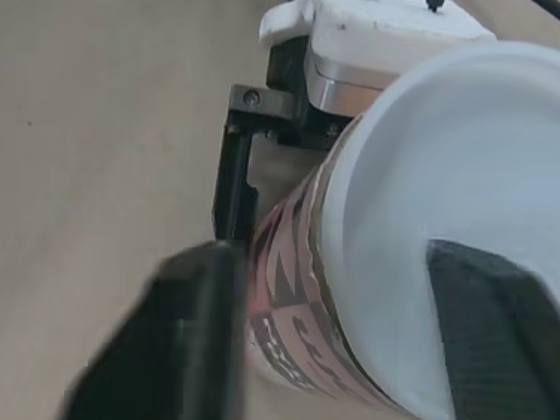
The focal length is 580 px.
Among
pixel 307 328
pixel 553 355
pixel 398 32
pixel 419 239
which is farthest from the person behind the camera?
pixel 398 32

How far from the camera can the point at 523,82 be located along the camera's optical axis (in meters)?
0.101

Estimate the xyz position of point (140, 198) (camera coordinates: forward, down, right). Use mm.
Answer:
(237, -5, -57)

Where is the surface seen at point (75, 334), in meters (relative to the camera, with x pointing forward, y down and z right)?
(0.225, 0.048, -0.079)

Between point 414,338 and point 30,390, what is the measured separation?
177 millimetres

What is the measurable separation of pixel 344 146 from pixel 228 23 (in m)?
0.176

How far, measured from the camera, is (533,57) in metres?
0.098

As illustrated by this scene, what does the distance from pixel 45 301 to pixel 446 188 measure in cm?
17.6

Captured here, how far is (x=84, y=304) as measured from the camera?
0.745 feet

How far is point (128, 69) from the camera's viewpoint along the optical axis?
243mm

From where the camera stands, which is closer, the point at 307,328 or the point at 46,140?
the point at 307,328

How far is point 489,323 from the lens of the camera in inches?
2.99

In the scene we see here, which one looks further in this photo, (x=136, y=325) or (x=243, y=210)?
(x=243, y=210)

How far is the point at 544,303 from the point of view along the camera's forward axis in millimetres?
73

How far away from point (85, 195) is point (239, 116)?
8.0 cm

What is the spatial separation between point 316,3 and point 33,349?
163 mm

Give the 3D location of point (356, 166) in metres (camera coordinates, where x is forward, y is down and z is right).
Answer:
(0.094, -0.007, 0.012)

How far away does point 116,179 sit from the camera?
0.236 metres

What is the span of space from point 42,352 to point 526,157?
0.622 feet

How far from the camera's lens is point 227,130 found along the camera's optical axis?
20.1cm

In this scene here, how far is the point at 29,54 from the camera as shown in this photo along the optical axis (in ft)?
0.777

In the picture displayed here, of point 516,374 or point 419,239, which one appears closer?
point 516,374

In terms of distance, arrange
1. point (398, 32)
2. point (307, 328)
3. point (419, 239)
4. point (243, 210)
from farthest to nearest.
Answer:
point (243, 210) > point (398, 32) > point (307, 328) > point (419, 239)
